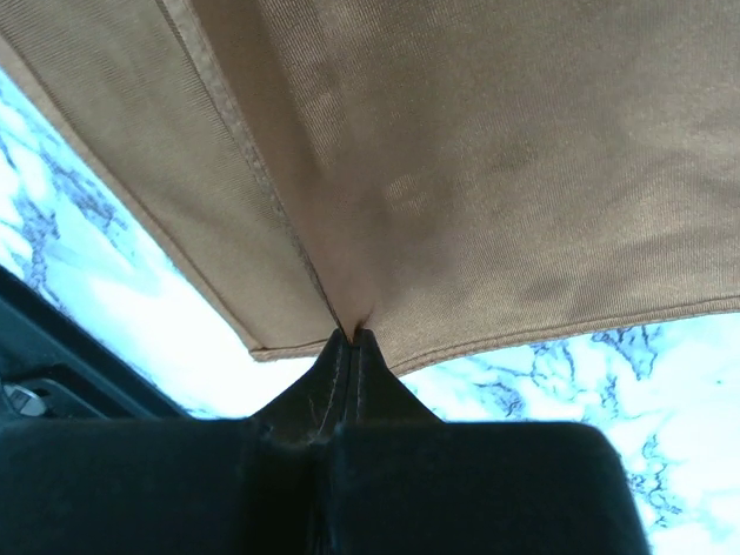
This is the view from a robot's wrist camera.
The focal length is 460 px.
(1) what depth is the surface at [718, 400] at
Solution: 167 millimetres
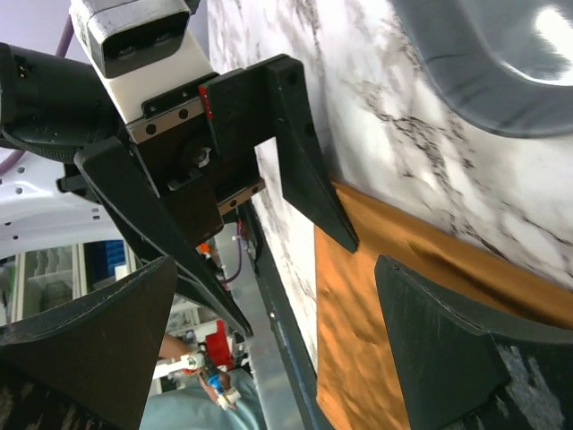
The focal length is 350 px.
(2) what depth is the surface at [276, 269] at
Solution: 461 millimetres
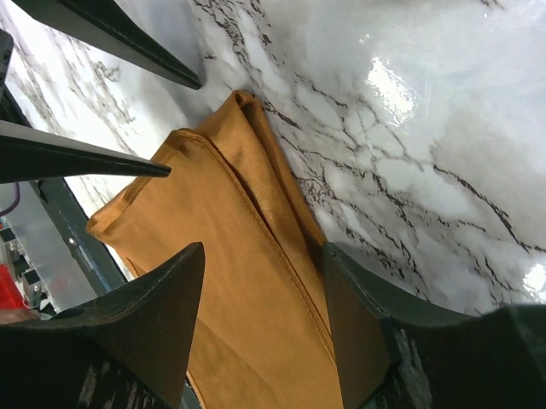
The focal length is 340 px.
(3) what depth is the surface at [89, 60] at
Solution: 236 millimetres
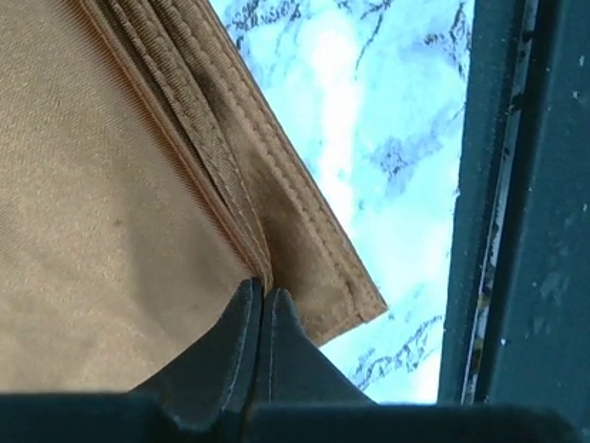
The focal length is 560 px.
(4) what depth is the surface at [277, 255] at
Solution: 148 millimetres
